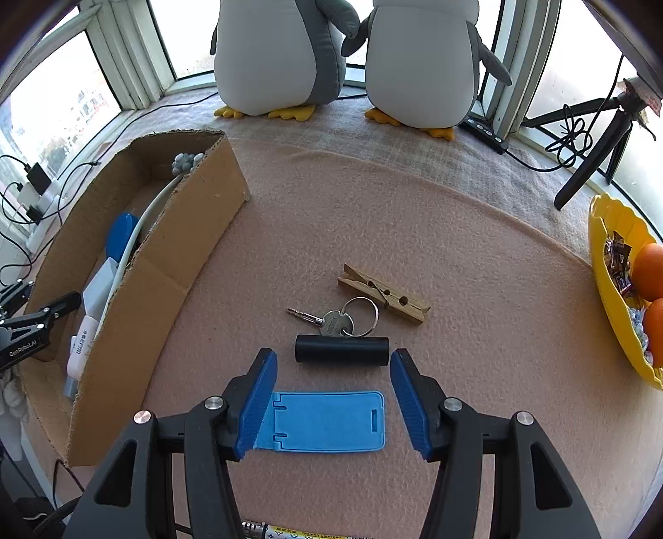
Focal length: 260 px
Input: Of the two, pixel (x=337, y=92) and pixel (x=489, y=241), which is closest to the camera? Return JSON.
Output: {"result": "pixel (x=489, y=241)"}
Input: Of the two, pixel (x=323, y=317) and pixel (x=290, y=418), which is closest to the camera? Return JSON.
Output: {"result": "pixel (x=290, y=418)"}
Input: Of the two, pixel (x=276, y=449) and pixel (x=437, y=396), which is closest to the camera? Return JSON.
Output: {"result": "pixel (x=437, y=396)"}
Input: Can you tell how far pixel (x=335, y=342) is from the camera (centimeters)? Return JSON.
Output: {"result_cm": 13.7}
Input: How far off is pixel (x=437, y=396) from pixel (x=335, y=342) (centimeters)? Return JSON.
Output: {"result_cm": 6.8}
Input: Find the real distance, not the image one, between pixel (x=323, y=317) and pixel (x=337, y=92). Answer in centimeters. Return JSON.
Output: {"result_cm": 26.3}
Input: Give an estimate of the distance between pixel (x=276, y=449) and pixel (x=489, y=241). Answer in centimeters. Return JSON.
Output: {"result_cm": 21.0}
